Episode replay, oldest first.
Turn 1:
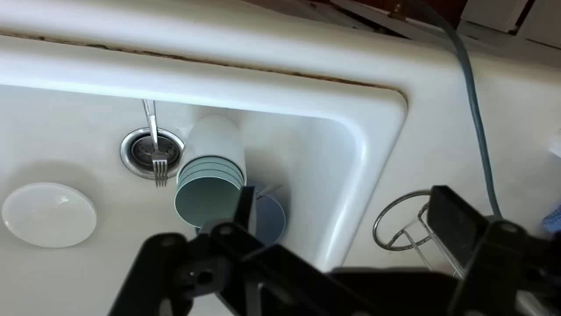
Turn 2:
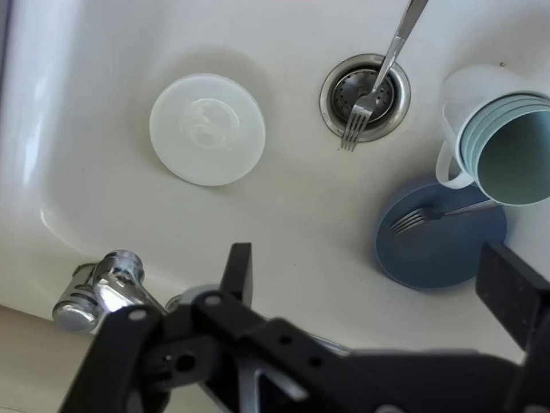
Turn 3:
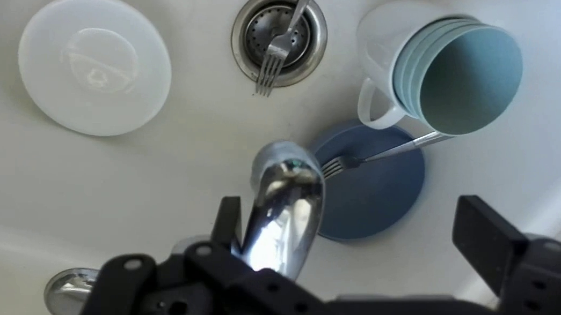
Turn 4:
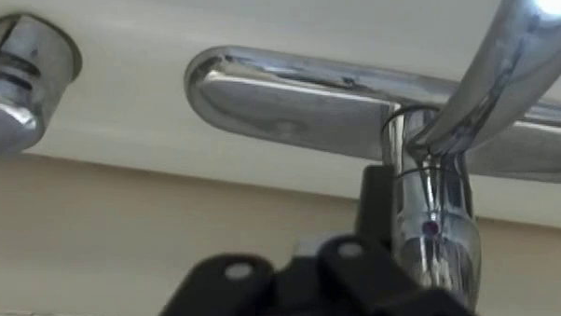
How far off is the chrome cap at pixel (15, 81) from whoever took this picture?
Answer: It's roughly 13.1 inches from the lens.
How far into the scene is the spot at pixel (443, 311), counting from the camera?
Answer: Its depth is about 3.7 inches.
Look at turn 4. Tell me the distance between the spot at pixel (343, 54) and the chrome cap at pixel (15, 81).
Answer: Just about 6.0 inches.
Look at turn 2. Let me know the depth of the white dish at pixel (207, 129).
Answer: I'd estimate 20.1 inches.
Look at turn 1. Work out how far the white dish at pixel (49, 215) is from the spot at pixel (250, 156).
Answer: Somewhere around 14.2 inches.
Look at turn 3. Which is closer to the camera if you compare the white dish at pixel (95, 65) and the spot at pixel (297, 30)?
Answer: The white dish at pixel (95, 65) is closest.
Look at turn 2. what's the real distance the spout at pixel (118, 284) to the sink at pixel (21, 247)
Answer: Estimated: 9.1 inches.
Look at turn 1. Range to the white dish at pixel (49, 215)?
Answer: I'd say 21.9 inches.
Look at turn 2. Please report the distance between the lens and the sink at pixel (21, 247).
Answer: 16.1 inches.
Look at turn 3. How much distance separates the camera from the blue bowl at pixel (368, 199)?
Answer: Approximately 21.3 inches.
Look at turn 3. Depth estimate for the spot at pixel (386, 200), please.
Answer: Somewhere near 21.0 inches.
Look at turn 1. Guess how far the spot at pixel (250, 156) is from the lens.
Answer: Close to 22.9 inches.
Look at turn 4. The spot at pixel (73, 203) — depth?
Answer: It's roughly 17.0 inches from the lens.
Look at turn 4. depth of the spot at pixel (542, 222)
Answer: Looks like 16.9 inches.
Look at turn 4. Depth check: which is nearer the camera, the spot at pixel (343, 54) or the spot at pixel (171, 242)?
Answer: The spot at pixel (343, 54) is nearer the lens.
